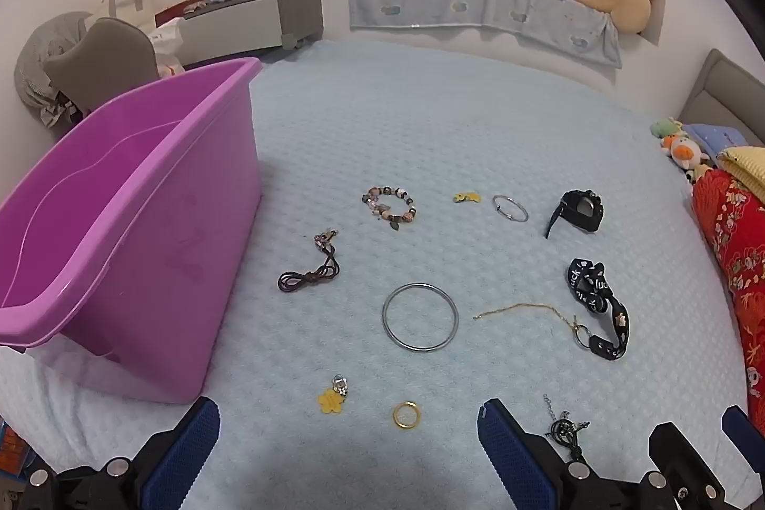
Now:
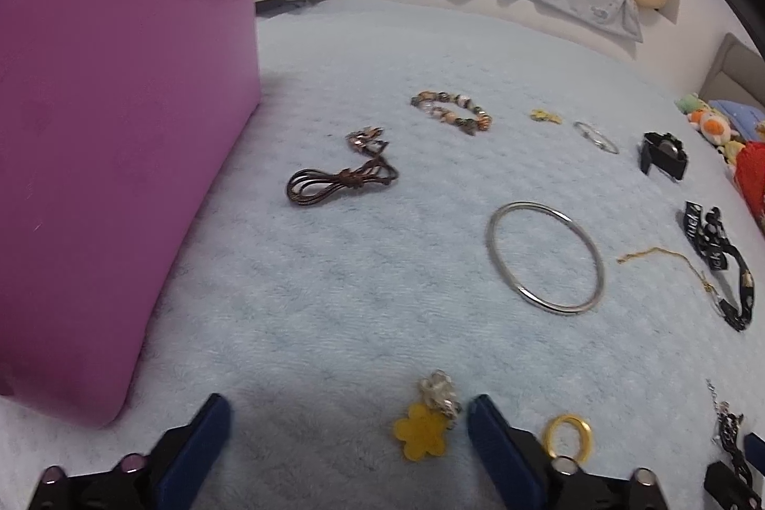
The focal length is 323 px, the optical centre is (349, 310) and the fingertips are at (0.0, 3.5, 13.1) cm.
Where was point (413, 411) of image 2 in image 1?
[328, 392]
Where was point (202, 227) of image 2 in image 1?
[234, 299]
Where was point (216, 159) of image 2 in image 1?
[237, 255]
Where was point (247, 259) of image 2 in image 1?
[259, 321]
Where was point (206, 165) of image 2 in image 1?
[232, 262]
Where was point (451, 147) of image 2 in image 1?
[378, 242]
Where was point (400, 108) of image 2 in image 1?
[354, 206]
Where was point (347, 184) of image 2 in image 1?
[309, 281]
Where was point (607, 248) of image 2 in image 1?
[468, 310]
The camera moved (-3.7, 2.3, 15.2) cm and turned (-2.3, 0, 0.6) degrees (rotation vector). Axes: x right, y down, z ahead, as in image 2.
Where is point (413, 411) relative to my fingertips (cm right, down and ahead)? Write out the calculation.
In image 1: (328, 392)
Lens distortion: small
Corrected for the turn = (328, 392) rotated by (2.3, 0, -0.6) degrees = (329, 379)
Shift in x = 329 - 413 = -84 px
Pixels from centre = 329 - 349 = -20 px
Depth = (focal length × move right - pixels from centre × move ahead) / shift = (323 × (-3.7) - (-20) × 15.2) / (-84) = (-1195.1 - (-304)) / (-84) = -891.1 / (-84) = 10.6 cm
Right of the camera ≈ 2.2 cm
Down from the camera ≈ 3.5 cm
From the fingertips = (right, down, depth) - fingertips = (2.2, 3.5, 10.6) - (0.0, 3.5, 13.1) = (2.2, 0.0, -2.5) cm
Between the fingers? maybe
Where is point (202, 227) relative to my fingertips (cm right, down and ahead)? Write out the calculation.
In image 1: (234, 299)
Lens distortion: too large to triangulate
Depth ≈ 15.7 cm
Right of the camera ≈ -7.9 cm
Down from the camera ≈ -4.5 cm
From the fingertips = (right, down, depth) - fingertips = (-7.9, -4.5, 15.7) - (0.0, 3.5, 13.1) = (-7.9, -8.0, 2.6) cm
Between the fingers? no
